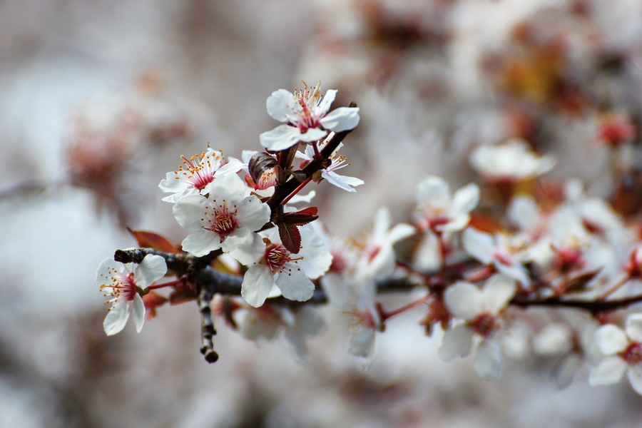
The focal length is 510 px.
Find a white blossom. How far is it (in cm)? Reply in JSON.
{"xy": [304, 117], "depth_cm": 10.9}
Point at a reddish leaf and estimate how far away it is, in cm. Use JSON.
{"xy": [153, 241], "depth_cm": 12.8}
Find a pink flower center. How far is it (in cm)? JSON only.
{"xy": [199, 169], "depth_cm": 11.7}
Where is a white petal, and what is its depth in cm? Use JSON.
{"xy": [280, 138], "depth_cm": 10.6}
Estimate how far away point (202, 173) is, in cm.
11.8
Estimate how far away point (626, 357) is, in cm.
14.5
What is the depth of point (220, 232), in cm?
11.2
